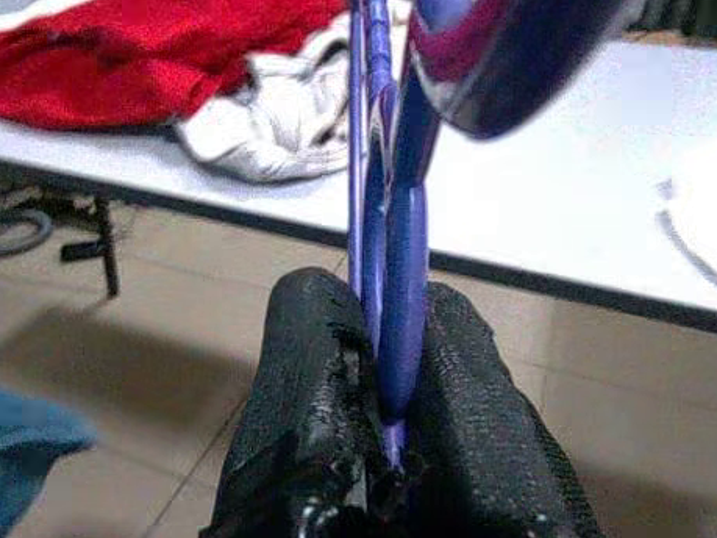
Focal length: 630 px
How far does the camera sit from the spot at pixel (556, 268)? 37.9cm.
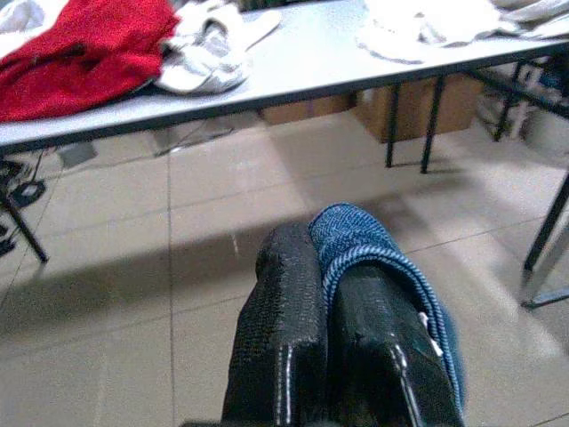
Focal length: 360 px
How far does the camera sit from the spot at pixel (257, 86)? 53.4cm.
